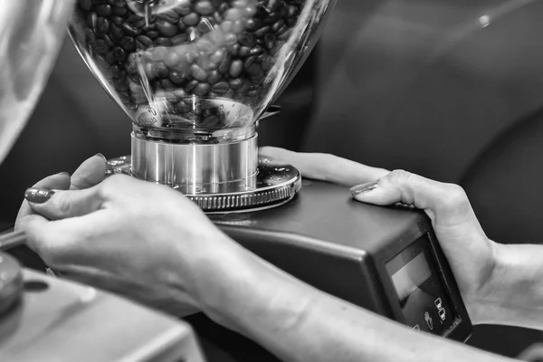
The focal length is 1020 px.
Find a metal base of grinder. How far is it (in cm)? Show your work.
Pixel: (242, 195)
Edges: (106, 172), (298, 190)
Size in the image = sqrt((298 - 106)^2 + (190 - 172)^2) = 193 px
True size: about 10.2 cm
Depth = focal length * true size / size in the image = 1020 * 10.2 / 193 = 53.9 cm
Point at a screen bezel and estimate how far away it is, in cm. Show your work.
Pixel: (443, 276)
Edges: (396, 240), (468, 338)
Size in the image = sqrt((468 - 396)^2 + (338 - 240)^2) = 122 px
True size: about 6.4 cm
Depth = focal length * true size / size in the image = 1020 * 6.4 / 122 = 53.5 cm
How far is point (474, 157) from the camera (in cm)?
66.2
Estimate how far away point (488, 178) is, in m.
0.662
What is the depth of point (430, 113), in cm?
67.3
